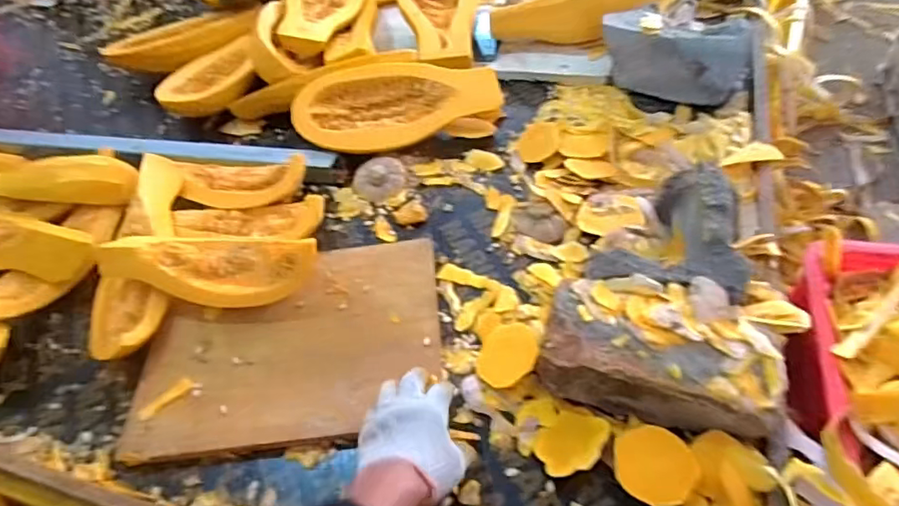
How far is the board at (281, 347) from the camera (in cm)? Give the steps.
Endpoints: (138, 378), (441, 337)
Physical size ≈ 38.7 cm
Size in pixels = √((441 − 138)² + (378 − 337)²) = 306 px
Focal length ≈ 560 px
Distance = focal length × physical size / size in pixels = 560 × 38.7 / 306 = 70.8 cm
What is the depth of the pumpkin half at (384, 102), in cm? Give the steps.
Endpoints: (291, 118), (502, 92)
Physical size ≈ 36.6 cm
Size in pixels = √((502 − 291)² + (118 − 92)²) = 213 px
Distance = focal length × physical size / size in pixels = 560 × 36.6 / 213 = 96.2 cm
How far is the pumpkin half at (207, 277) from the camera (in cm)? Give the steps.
Endpoints: (97, 266), (315, 266)
Physical size ≈ 29.3 cm
Size in pixels = 315 − 97 = 218 px
Distance = focal length × physical size / size in pixels = 560 × 29.3 / 218 = 75.3 cm
